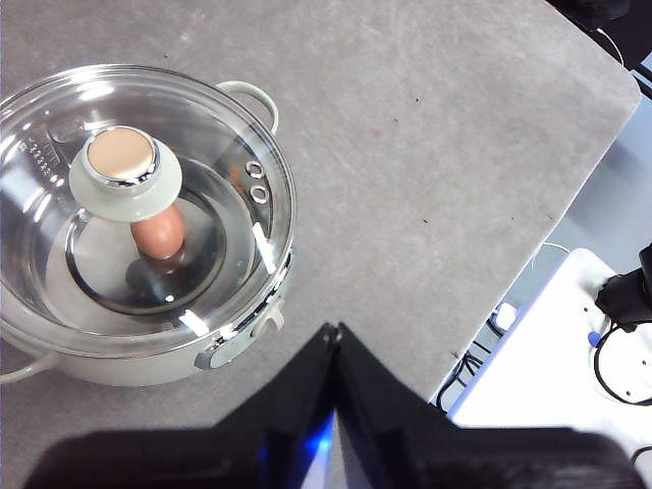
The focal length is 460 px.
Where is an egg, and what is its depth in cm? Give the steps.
Location: (159, 234)
Edges: (138, 246), (184, 224)
Size in the image = sqrt((184 - 138)**2 + (246 - 224)**2) = 51 px
Physical size ~ 4.2 cm
Distance from the camera = focal length * physical size / size in the image = 460 * 4.2 / 51 = 37.9 cm
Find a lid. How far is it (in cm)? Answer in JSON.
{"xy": [85, 294], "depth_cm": 40.1}
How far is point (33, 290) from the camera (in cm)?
34.5
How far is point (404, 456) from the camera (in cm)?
5.5
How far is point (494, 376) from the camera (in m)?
0.567
